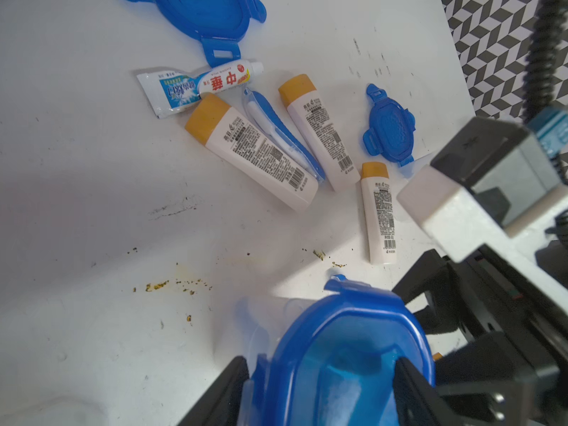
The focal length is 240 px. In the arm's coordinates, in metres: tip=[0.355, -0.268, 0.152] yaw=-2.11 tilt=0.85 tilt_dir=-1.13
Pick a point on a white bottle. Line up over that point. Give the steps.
White bottle: at (217, 125)
Where the gripper would land: (311, 364)
Gap right in the picture: about -0.027 m
Gap up in the picture: about 0.148 m
Picture right, in the arm's axes = (cos(yaw), sin(yaw)) = (cos(-2.11), sin(-2.11)) = (-0.513, -0.858)
Picture up, in the arm's axes = (-sin(yaw), cos(yaw)) = (0.858, -0.513)
Move = gap right * picture right + gap up * picture up = -0.027 * (-0.513, -0.858) + 0.148 * (0.858, -0.513) = (0.141, -0.053) m
Goal = tip + move = (0.355, -0.268) + (0.141, -0.053) = (0.496, -0.321) m
Distance to move = sqrt(0.141^2 + (-0.053)^2) = 0.151 m
Lined up before moving (within 0.02 m)? 0.151 >= 0.02, so no
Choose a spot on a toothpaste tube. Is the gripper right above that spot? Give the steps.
Toothpaste tube: at (174, 91)
Where the gripper would land: (311, 364)
Gap right in the picture: about -0.060 m
Gap up in the picture: about 0.174 m
Picture right, in the arm's axes = (cos(yaw), sin(yaw)) = (cos(-2.11), sin(-2.11)) = (-0.513, -0.858)
Picture up, in the arm's axes = (-sin(yaw), cos(yaw)) = (0.858, -0.513)
Move = gap right * picture right + gap up * picture up = -0.060 * (-0.513, -0.858) + 0.174 * (0.858, -0.513) = (0.180, -0.038) m
Goal = tip + move = (0.355, -0.268) + (0.180, -0.038) = (0.535, -0.306) m
Distance to move = sqrt(0.180^2 + (-0.038)^2) = 0.184 m
Lined up (within 0.02 m)? 0.184 >= 0.02, so no
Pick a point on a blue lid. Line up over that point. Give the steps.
Blue lid: at (387, 138)
Where the gripper would land: (311, 364)
Gap right in the picture: about 0.196 m
Gap up in the picture: about 0.213 m
Picture right, in the arm's axes = (cos(yaw), sin(yaw)) = (cos(-2.11), sin(-2.11)) = (-0.513, -0.858)
Picture up, in the arm's axes = (-sin(yaw), cos(yaw)) = (0.858, -0.513)
Move = gap right * picture right + gap up * picture up = 0.196 * (-0.513, -0.858) + 0.213 * (0.858, -0.513) = (0.082, -0.277) m
Goal = tip + move = (0.355, -0.268) + (0.082, -0.277) = (0.437, -0.545) m
Distance to move = sqrt(0.082^2 + (-0.277)^2) = 0.289 m
Lined up before moving (within 0.02 m)? 0.289 >= 0.02, so no
